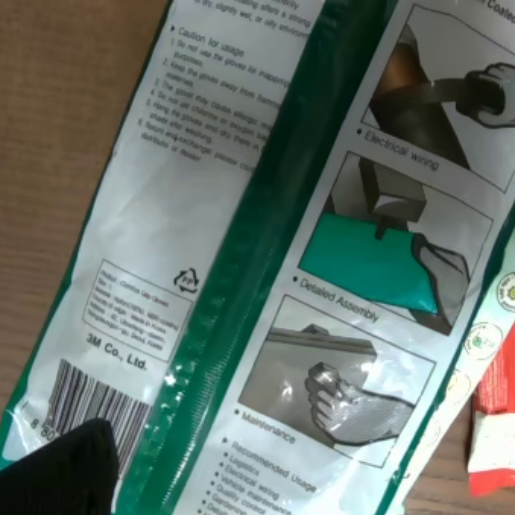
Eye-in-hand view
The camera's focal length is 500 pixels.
**Quick sanity check: is the packet at column 259, row 468 closer than 30 millimeters to the end effector tips? Answer yes or no.**
No.

**Work out how far left or right the barcode is from the claw. Answer in a sentence.**
The TCP must translate sideways to align with the barcode, by 77 millimeters to the left.

**The barcode: still ahead of the fingertips after they advance 110 millimeters in the direction they face? Answer yes or no.**
No.

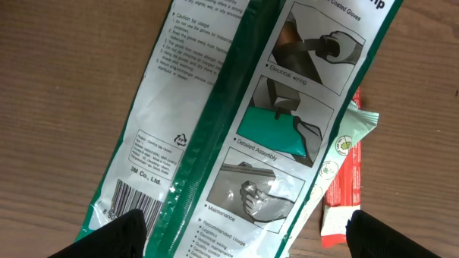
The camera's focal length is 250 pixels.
**Quick sanity check: is the barcode closer than 69 millimeters to the end effector tips? Answer yes or no.**
No.

**Work out how far left or right the packet at column 193, row 167 is from the claw. Answer in a sentence.**
The TCP must translate sideways to align with the packet at column 193, row 167, by 32 millimeters to the left.

**The packet at column 193, row 167: still ahead of the fingertips after they advance 30 millimeters in the direction they face? Answer yes or no.**
Yes.

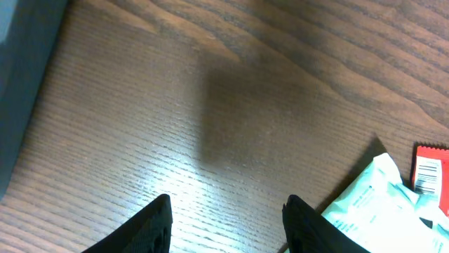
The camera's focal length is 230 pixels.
**Quick sanity check: is the red packet closer than 100 millimeters to the end effector tips? Answer yes or no.**
No.

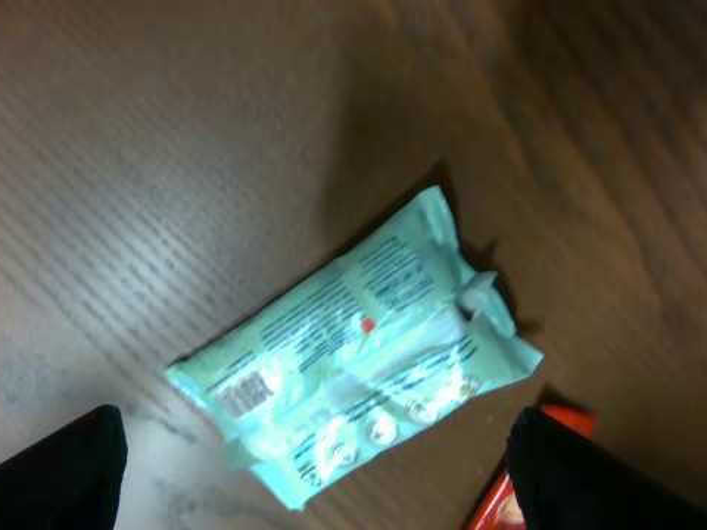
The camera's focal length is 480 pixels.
**Quick sanity check: is the teal packet closer than 40 millimeters to the end effector tips? Answer yes or no.**
No.

